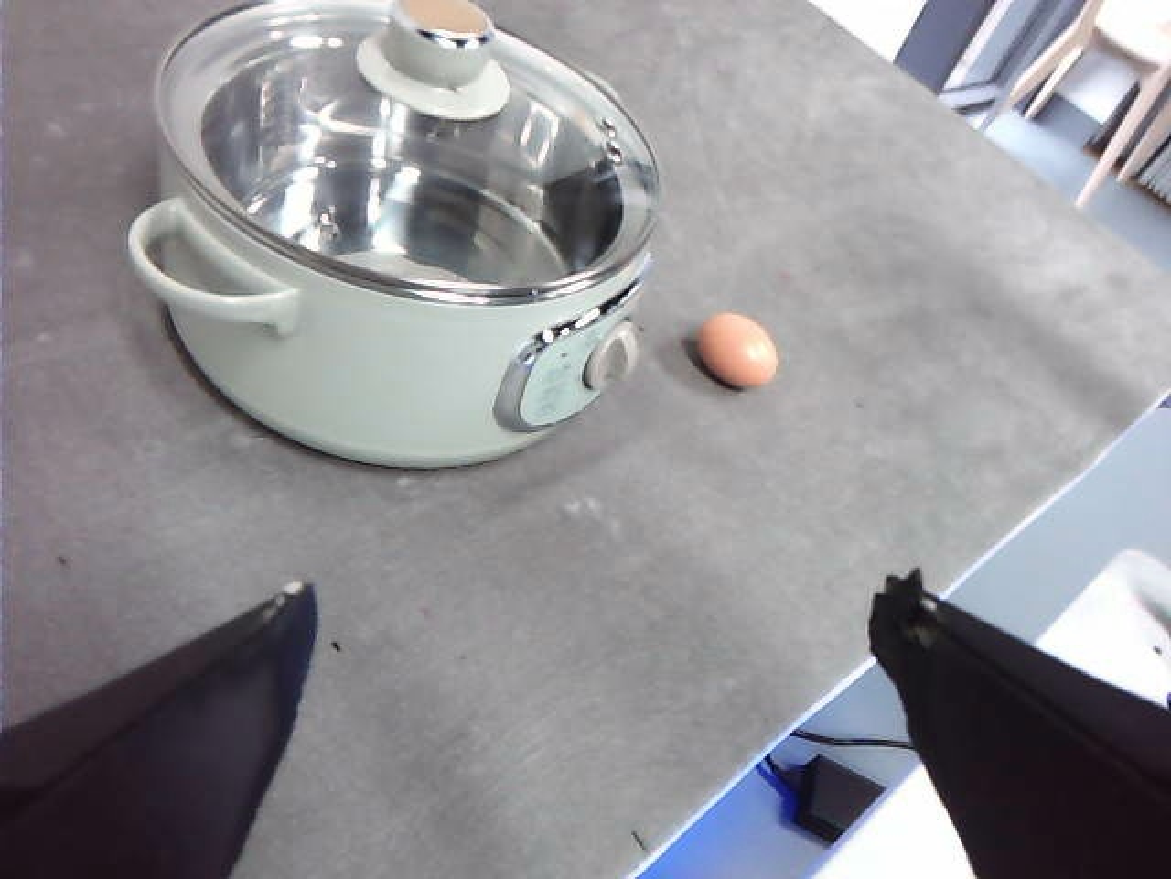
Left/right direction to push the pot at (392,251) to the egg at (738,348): right.
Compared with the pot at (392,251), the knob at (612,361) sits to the right in the photo.
